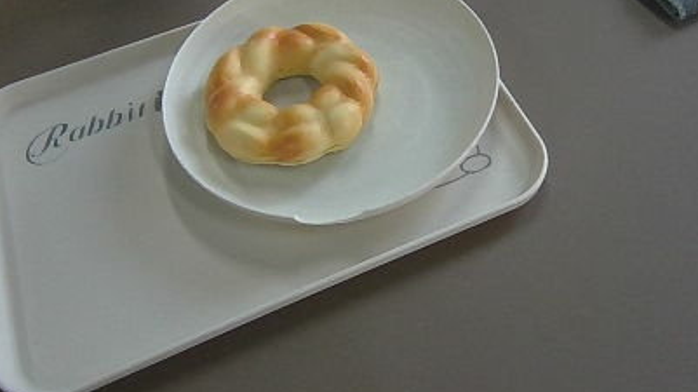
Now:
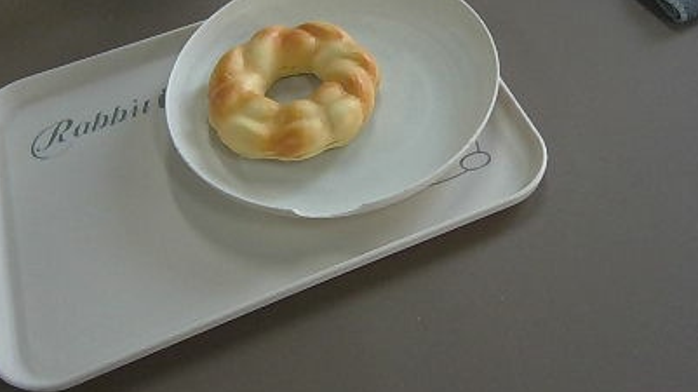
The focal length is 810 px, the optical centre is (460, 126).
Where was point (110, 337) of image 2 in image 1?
[112, 347]
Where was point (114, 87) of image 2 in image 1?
[108, 90]
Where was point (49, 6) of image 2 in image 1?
[40, 5]
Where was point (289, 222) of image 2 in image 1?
[290, 229]
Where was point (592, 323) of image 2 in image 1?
[595, 328]
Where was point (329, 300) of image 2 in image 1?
[332, 307]
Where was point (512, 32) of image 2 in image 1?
[510, 30]
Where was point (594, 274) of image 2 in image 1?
[596, 278]
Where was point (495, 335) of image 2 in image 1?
[498, 341]
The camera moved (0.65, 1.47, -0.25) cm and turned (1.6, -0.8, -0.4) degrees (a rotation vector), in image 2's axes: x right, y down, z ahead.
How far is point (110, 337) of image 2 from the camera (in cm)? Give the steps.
In image 1: (112, 347)
Lens distortion: small
With the camera's turn undone = (112, 347) rotated by (-1.6, 0.8, 0.4) degrees = (121, 368)
Disparity in y = 368 − 337 = 31 px
Pixels from centre = 368 − 126 = 242 px
Depth = (focal length × move down − pixels from centre × move ahead) ÷ disparity = (810 × 1.47 − 242 × (-0.25)) ÷ 31 = (1190.7 − (-60.5)) ÷ 31 = 1251.2 ÷ 31 = 40.4 cm
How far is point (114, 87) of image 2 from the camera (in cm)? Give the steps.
In image 1: (108, 90)
Lens distortion: small
With the camera's turn undone = (108, 90) rotated by (-1.6, 0.8, 0.4) degrees = (122, 110)
Disparity in y = 110 − 87 = 23 px
Pixels from centre = 110 − 126 = -16 px
Depth = (focal length × move down − pixels from centre × move ahead) ÷ disparity = (810 × 1.47 − (-16) × (-0.25)) ÷ 23 = (1190.7 − 4) ÷ 23 = 1186.7 ÷ 23 = 51.6 cm
